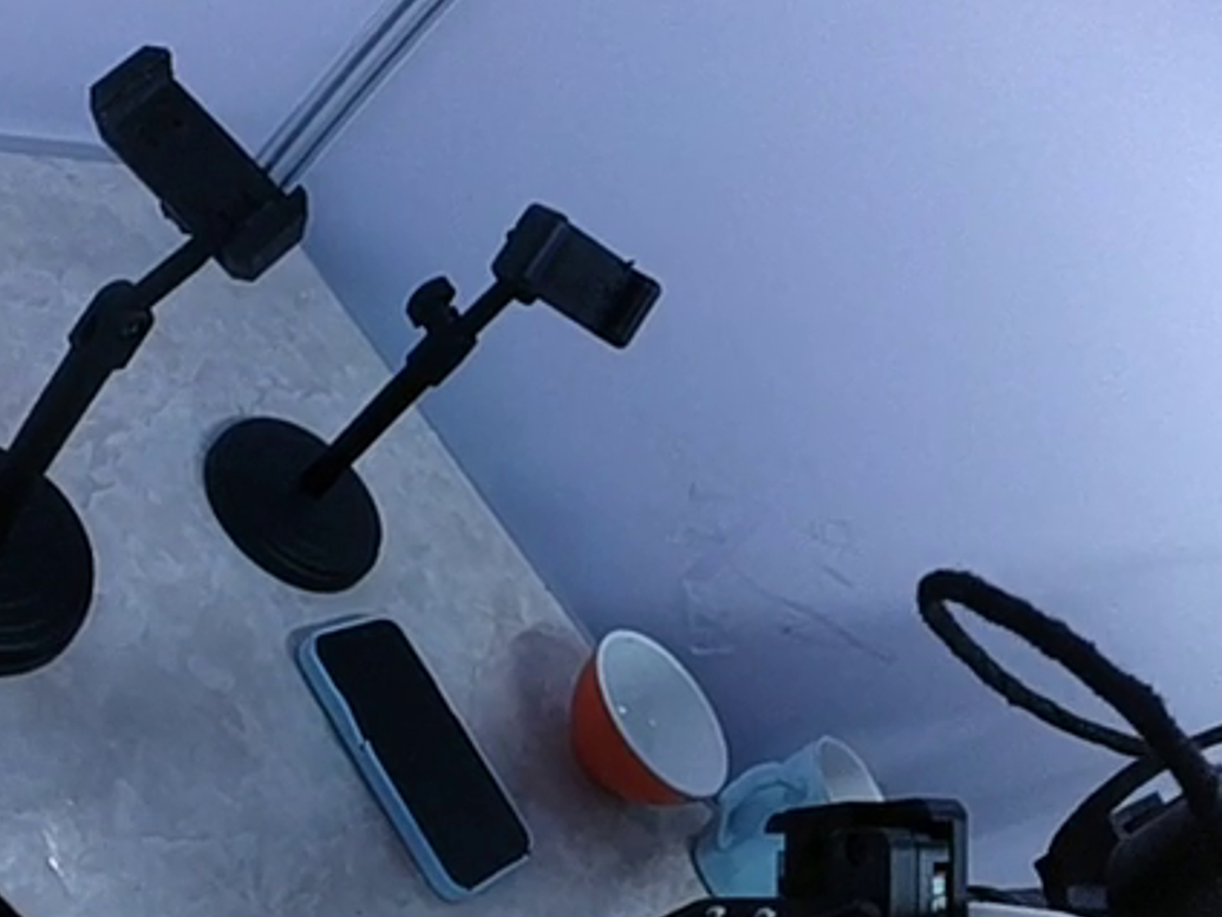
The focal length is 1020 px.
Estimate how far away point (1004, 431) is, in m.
0.633
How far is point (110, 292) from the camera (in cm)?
30.7
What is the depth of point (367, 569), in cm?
56.2
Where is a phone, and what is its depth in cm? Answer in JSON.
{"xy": [425, 768], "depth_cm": 49.6}
